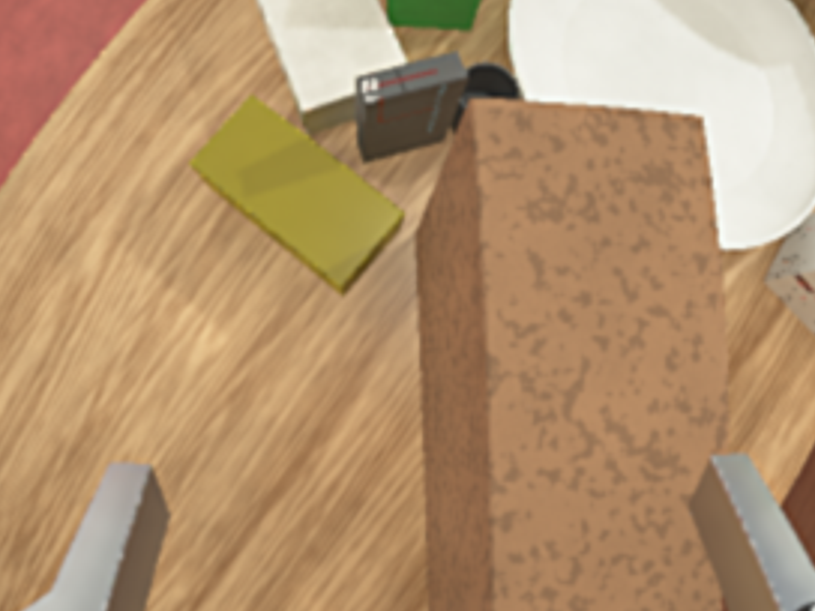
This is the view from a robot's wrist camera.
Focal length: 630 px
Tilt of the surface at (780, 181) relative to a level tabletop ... 26°
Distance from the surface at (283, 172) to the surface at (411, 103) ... 7 centimetres
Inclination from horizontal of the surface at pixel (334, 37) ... 0°
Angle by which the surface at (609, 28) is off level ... 0°
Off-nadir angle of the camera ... 7°
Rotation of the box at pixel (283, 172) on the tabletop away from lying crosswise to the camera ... 39°
